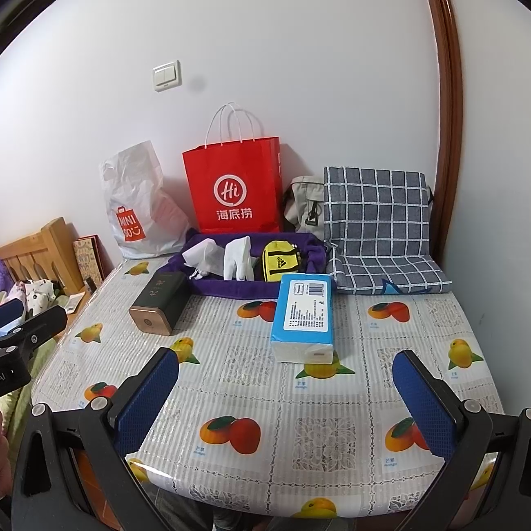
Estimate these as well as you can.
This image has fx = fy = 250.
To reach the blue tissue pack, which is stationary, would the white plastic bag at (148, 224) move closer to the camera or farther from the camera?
Closer.

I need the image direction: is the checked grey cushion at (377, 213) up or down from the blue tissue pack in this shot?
Up.

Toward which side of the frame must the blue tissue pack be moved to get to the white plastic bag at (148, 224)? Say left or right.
Left.

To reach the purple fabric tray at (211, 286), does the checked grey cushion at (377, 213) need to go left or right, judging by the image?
Left.

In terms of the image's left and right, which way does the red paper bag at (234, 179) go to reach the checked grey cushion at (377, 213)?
Right.

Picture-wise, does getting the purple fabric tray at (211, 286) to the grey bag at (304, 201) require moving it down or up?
Up.

